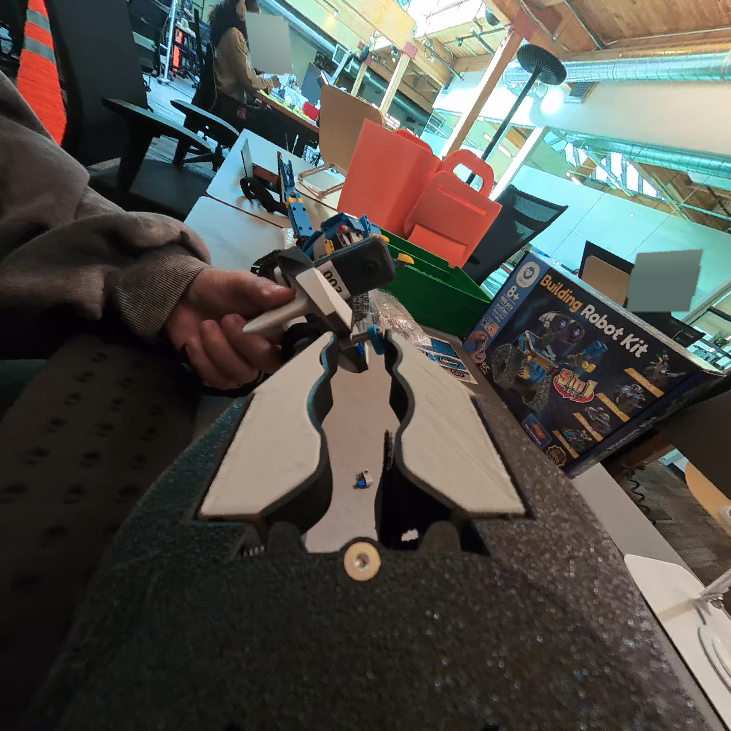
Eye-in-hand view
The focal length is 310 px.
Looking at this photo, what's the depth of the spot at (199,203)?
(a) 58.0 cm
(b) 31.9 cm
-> (a)
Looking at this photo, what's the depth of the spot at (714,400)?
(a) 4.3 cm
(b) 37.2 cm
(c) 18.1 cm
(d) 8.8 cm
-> (b)
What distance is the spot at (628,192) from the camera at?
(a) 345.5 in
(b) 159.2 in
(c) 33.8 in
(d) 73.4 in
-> (b)
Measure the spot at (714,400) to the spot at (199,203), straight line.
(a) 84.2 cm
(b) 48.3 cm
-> (a)
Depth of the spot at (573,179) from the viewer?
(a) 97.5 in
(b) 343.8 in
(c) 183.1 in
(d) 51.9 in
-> (c)
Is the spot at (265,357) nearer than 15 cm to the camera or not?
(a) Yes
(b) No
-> (b)
